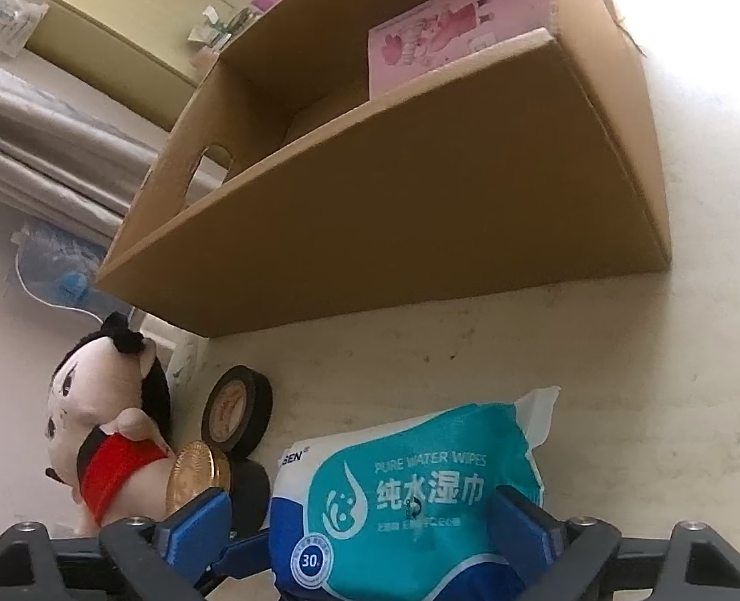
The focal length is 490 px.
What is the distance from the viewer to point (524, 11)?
0.267 m

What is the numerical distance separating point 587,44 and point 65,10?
1377mm

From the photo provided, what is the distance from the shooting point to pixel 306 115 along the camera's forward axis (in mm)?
467

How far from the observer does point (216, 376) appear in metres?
0.364

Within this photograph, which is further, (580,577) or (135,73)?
(135,73)

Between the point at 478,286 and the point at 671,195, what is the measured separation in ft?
0.310

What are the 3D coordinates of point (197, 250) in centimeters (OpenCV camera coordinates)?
(-8.8, -2.8, 25.0)

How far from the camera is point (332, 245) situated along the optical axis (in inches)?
8.57

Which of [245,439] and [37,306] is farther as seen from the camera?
[37,306]

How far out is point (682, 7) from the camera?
0.210 m

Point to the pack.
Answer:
(404,507)

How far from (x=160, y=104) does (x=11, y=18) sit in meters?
0.539

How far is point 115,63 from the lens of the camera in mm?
1156

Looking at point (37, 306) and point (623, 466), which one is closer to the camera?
point (623, 466)

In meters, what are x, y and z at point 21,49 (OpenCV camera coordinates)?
(-0.914, -0.725, 0.996)

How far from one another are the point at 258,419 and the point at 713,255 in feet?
0.820

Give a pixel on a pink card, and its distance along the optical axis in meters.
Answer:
[458,33], 0.300 meters

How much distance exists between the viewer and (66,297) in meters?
1.114

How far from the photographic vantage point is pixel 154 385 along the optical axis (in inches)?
14.62

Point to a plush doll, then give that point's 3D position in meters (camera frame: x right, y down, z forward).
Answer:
(110, 426), at (-0.186, 0.085, 0.320)
